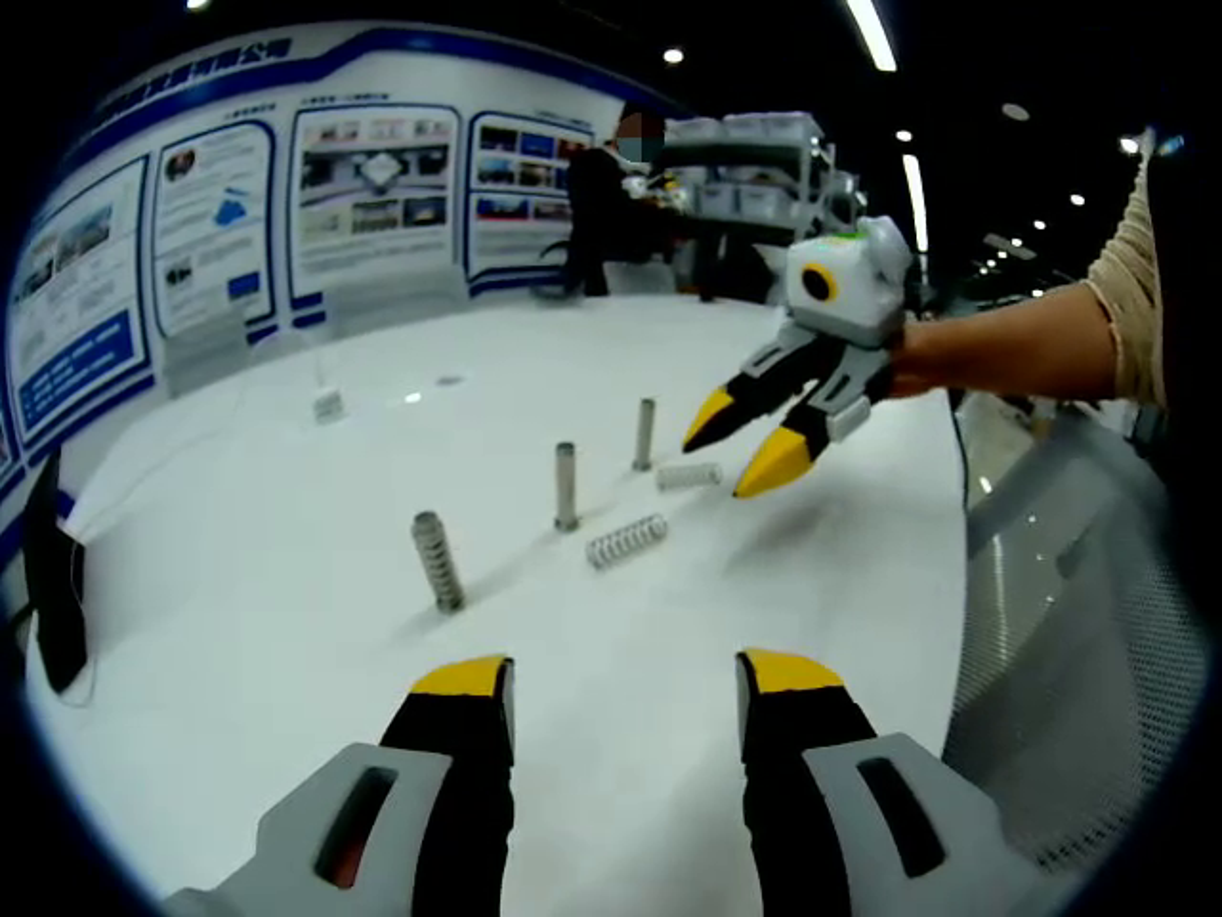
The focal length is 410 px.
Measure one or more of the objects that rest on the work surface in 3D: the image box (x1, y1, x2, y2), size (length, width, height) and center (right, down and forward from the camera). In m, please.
1. metal coil spring: [412, 512, 464, 611], [0.015, 0.008, 0.058], [-0.084, 0.053, 0.181] m

